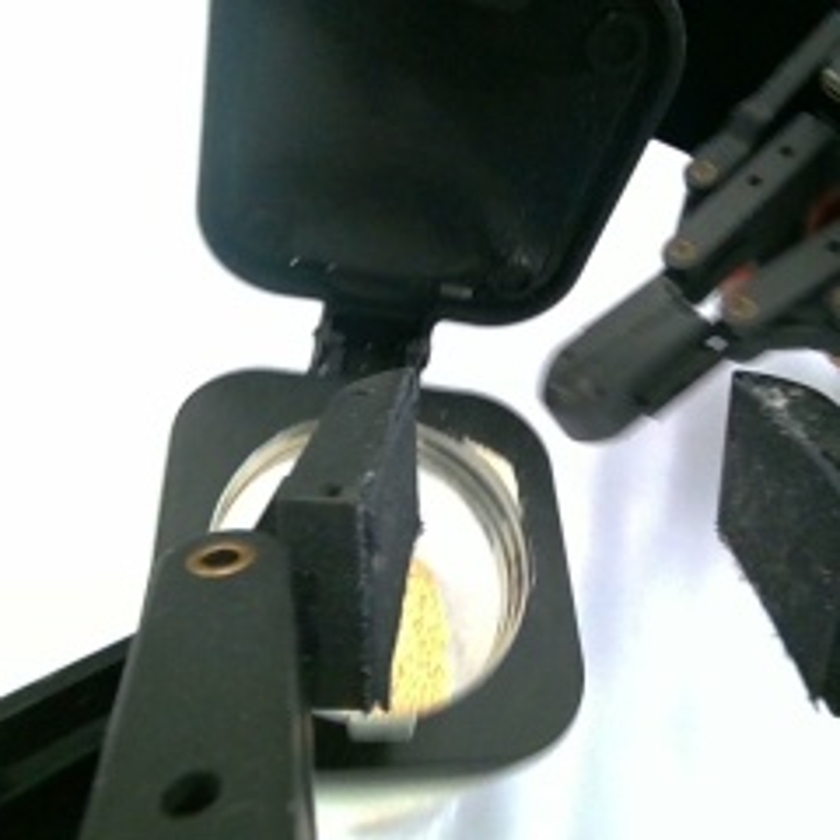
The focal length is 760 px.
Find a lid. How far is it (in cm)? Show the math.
Position in the image: (428, 127)
Edge pixels: (204, 161), (631, 161)
Size in the image = 631 - 204 = 427 px
True size ≈ 7.3 cm
Distance from the camera = focal length × true size / size in the image = 760 × 7.3 / 427 = 13.0 cm
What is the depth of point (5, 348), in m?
0.216
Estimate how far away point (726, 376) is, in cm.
31.6
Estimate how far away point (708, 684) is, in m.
0.237
